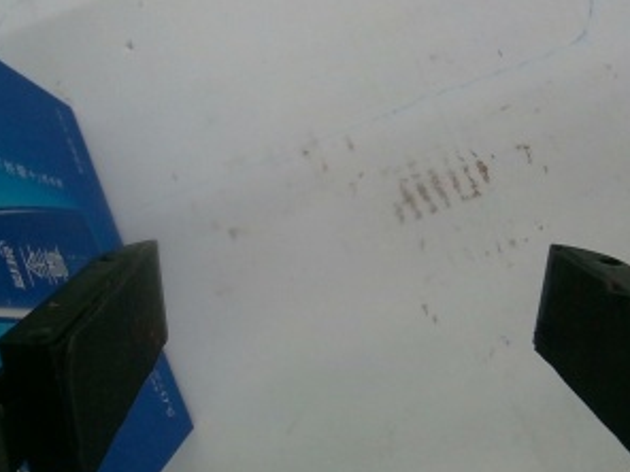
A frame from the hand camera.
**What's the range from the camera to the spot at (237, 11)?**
About 0.331 m

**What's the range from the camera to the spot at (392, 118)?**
About 0.329 m

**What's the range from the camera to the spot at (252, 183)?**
About 0.327 m

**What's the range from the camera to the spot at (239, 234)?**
About 0.326 m

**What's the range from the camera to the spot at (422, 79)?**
About 0.330 m

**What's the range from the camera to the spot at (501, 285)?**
About 0.327 m

